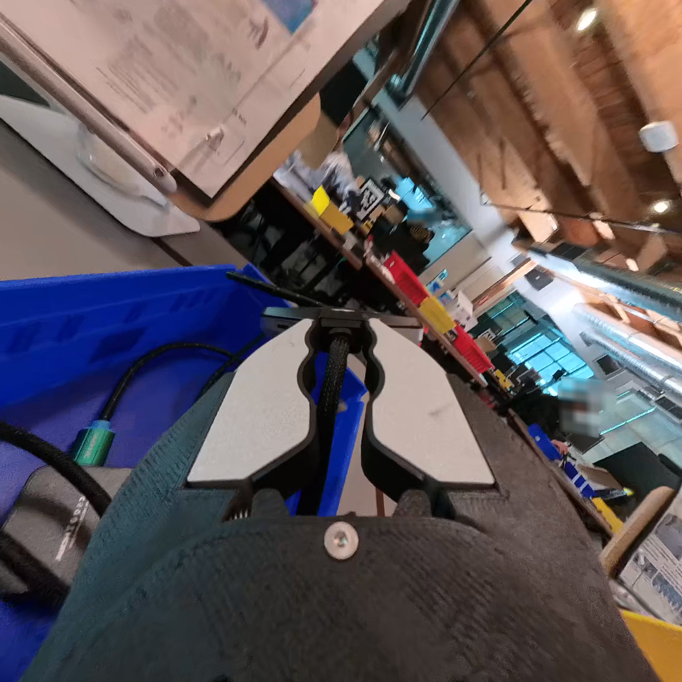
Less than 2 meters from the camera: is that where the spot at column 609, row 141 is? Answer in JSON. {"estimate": false}
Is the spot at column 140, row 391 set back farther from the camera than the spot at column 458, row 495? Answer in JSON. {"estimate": true}
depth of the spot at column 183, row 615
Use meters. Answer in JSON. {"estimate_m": 0.04}
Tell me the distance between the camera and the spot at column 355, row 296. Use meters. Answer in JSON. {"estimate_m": 2.15}
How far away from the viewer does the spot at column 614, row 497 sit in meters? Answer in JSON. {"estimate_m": 3.25}
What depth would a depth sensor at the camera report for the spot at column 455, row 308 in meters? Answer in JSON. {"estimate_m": 2.32}
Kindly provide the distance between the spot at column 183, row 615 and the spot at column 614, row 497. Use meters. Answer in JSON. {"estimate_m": 4.81}
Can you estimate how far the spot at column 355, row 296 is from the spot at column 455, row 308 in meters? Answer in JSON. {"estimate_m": 0.85}
